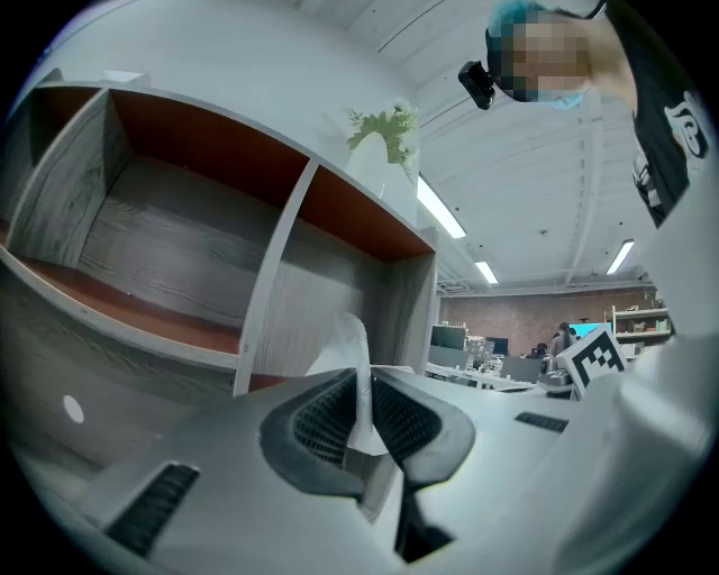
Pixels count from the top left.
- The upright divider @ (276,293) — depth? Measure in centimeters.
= 24.4
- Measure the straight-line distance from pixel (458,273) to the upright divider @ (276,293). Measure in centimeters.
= 458.6
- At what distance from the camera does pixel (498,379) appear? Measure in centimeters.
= 140.6
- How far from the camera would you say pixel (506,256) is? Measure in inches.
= 108.0
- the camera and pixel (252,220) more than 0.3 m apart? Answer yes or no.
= No.
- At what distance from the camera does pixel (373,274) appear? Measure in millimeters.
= 365
